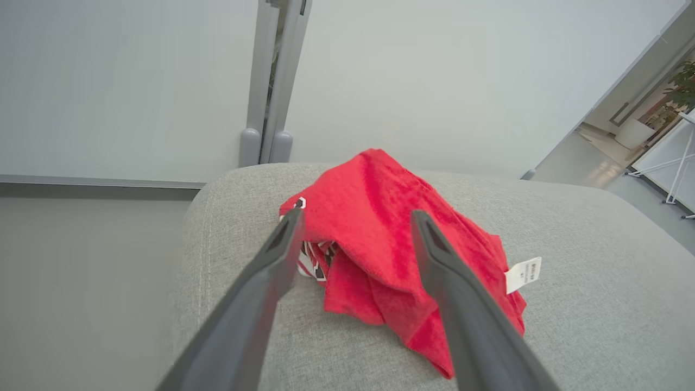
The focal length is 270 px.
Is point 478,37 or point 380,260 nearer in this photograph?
point 380,260

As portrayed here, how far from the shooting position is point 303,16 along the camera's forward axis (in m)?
0.451

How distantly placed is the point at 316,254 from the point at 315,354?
68 mm

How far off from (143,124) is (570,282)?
2.361 ft

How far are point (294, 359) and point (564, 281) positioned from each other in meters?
0.332

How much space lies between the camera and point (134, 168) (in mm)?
541

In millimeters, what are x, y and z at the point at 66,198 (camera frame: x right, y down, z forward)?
(-605, 9, 547)

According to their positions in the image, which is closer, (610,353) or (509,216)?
(610,353)

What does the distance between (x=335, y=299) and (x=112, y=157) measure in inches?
23.00

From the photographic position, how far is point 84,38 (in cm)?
37.5

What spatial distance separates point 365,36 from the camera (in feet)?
1.642

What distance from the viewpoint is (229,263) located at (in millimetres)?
228

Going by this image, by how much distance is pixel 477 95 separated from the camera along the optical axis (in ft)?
2.212

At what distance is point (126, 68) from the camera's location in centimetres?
42.0

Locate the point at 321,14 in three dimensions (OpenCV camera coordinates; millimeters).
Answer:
(-45, -311, 455)

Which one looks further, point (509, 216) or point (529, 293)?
point (509, 216)

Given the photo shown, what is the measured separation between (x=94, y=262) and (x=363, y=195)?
57.5 centimetres

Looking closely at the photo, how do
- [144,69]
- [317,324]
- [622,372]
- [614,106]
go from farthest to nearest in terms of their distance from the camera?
[614,106], [144,69], [622,372], [317,324]

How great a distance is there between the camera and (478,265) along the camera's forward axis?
0.663ft

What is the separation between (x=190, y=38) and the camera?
42.1cm

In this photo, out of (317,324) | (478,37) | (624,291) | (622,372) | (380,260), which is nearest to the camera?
(380,260)

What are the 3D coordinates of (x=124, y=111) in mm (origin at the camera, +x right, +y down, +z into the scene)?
(-398, -148, 462)

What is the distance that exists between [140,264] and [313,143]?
16.99 inches
